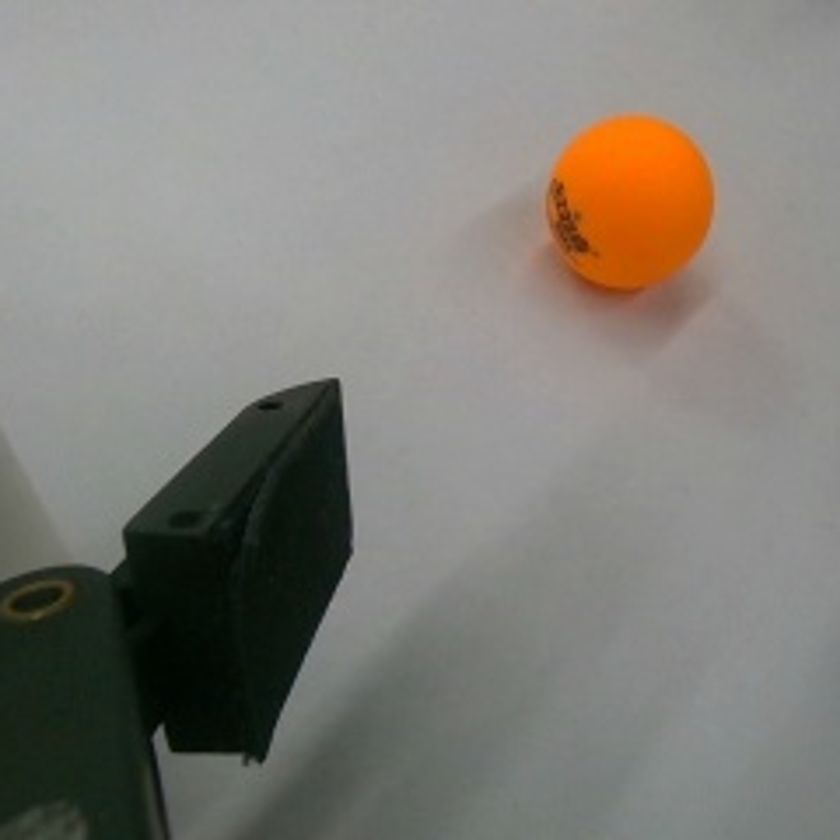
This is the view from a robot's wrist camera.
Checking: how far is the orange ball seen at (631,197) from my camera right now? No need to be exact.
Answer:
17 cm or so.
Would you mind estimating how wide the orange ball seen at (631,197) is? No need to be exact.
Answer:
It measures about 4 cm.
